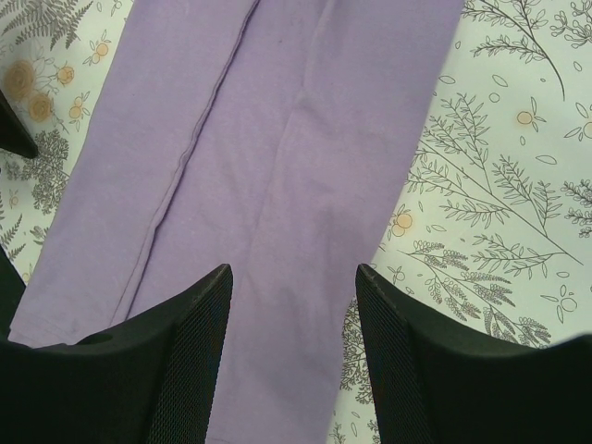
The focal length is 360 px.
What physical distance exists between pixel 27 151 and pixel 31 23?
0.127 metres

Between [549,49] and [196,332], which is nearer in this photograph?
[196,332]

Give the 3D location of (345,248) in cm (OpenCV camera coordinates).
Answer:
(3.3, 1.5, 24.6)

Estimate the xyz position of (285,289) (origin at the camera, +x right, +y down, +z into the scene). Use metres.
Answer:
(-0.008, 0.045, 0.258)

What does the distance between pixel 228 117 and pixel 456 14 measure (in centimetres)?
17.3

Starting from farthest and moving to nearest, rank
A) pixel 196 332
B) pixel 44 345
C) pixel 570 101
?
pixel 44 345
pixel 570 101
pixel 196 332

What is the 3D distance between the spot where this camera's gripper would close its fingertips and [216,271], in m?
0.031

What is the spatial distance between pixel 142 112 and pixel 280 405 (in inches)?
10.00

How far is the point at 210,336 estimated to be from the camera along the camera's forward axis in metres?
0.114

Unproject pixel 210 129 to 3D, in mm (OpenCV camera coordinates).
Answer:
(-67, -75, 282)

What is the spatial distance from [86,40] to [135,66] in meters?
0.065

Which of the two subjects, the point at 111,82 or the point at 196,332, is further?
the point at 111,82

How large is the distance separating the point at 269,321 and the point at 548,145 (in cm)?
21.4

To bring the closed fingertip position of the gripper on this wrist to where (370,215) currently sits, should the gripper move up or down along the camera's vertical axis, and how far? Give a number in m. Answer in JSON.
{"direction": "up", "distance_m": 0.026}

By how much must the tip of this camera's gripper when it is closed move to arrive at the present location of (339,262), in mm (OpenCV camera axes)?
(31, 5, 99)

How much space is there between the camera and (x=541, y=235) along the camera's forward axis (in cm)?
21.9

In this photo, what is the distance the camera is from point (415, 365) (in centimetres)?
7.6

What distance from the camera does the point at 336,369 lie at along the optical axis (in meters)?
0.245

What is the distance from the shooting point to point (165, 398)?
0.252ft

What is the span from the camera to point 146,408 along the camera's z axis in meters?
0.068

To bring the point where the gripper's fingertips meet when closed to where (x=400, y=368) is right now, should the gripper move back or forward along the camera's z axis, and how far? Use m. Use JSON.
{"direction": "back", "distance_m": 0.063}

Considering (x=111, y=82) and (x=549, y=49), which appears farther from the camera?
(x=111, y=82)

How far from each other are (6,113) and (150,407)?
0.352m

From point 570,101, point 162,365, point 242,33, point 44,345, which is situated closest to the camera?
point 162,365

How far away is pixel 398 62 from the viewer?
0.244m

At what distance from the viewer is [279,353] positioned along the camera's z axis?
25.6 centimetres

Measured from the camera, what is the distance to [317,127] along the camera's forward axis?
255mm
